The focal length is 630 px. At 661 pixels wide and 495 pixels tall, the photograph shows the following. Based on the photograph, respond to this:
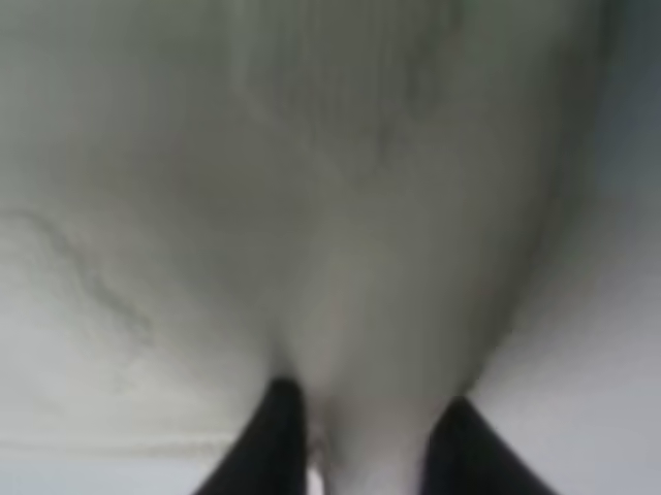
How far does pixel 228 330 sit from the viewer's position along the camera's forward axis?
0.372 feet

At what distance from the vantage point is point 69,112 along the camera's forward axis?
0.093 meters

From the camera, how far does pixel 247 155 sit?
0.096m

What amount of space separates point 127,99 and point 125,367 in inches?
2.09

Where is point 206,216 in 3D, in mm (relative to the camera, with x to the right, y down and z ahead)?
(-20, -5, 101)

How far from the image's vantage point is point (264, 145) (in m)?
0.095

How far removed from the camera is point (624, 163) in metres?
0.091

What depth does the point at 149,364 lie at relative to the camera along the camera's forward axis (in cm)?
11.9

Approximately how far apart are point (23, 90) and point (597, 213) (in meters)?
0.087

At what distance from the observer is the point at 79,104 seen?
0.093 meters

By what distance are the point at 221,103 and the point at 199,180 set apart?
0.013 metres

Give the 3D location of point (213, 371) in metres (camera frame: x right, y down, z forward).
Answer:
(-0.022, 0.024, 0.119)

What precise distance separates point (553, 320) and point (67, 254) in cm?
8.3

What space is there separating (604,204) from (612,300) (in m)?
0.018

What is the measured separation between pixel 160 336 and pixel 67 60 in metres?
0.050

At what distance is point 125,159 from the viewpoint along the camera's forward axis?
0.097 m

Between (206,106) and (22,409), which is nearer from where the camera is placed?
(206,106)

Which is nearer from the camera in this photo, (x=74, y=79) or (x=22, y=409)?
(x=74, y=79)

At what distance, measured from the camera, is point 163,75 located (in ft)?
0.294

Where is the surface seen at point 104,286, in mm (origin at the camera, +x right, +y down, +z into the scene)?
(-39, 7, 110)
